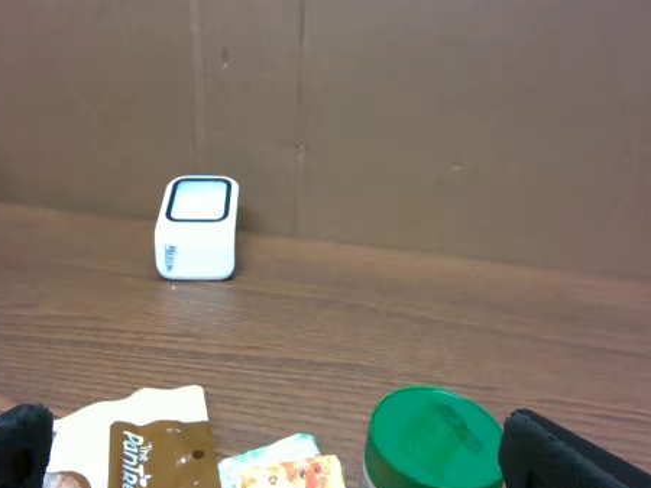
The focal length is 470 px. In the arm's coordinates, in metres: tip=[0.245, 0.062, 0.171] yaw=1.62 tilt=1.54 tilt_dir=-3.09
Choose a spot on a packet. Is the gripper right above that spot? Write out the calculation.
Packet: pixel (132, 465)
Where the gripper would land: below the picture
Gap right in the picture ≈ -0.086 m
Gap up in the picture ≈ 0.123 m
Picture right, in the arm's axes = (cos(yaw), sin(yaw)) = (cos(1.62), sin(1.62)) = (-0.049, 0.999)
Picture up, in the arm's axes = (-sin(yaw), cos(yaw)) = (-0.999, -0.049)
Move = gap right * picture right + gap up * picture up = -0.086 * (-0.049, 0.999) + 0.123 * (-0.999, -0.049) = (-0.119, -0.092) m
Target = tip + move = (0.245, 0.062) + (-0.119, -0.092) = (0.126, -0.030) m
Distance to move = sqrt((-0.119)^2 + (-0.092)^2) = 0.150 m
Lined up (within 0.02 m)? 0.150 >= 0.02, so no
